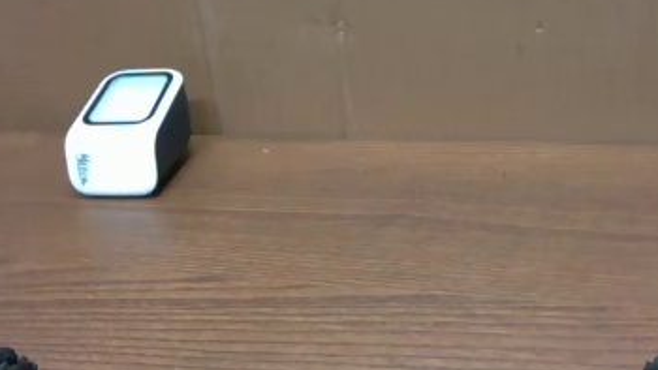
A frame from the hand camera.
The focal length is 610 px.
- Does the white barcode scanner surpass 0.3 m in width? Yes or no?
= No
